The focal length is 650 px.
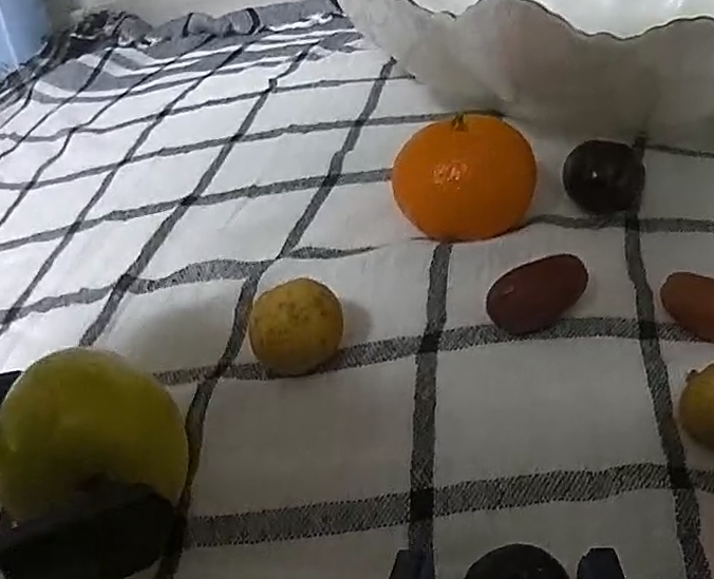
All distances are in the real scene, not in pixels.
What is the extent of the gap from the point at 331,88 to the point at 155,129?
3.86 inches

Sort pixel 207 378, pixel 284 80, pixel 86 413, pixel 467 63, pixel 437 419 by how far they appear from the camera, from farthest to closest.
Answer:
pixel 284 80, pixel 467 63, pixel 207 378, pixel 437 419, pixel 86 413

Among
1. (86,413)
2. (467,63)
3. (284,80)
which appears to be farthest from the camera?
(284,80)

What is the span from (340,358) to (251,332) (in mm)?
26

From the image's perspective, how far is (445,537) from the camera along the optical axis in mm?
133

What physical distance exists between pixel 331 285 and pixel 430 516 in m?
0.09

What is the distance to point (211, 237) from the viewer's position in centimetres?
24.3

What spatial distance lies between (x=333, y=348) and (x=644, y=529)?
9.3 cm

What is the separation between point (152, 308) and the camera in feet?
0.71

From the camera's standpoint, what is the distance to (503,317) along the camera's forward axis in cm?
17.6

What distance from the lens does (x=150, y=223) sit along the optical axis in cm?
26.2

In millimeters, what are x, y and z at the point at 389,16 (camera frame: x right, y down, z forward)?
(8, -108, 242)

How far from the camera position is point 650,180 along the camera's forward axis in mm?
228

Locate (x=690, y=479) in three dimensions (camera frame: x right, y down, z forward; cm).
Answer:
(7.6, 4.3, 13.1)

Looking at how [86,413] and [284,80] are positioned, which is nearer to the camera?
[86,413]

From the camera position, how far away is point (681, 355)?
16.0cm

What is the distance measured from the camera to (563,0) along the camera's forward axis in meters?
0.38

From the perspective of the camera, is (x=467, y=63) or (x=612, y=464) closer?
(x=612, y=464)

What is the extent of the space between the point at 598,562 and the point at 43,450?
0.11 meters

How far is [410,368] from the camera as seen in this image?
17.4cm

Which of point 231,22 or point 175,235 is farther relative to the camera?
point 231,22

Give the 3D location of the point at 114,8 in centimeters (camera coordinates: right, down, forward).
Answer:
(-22.0, -24.6, 50.4)

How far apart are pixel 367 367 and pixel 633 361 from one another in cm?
7.2
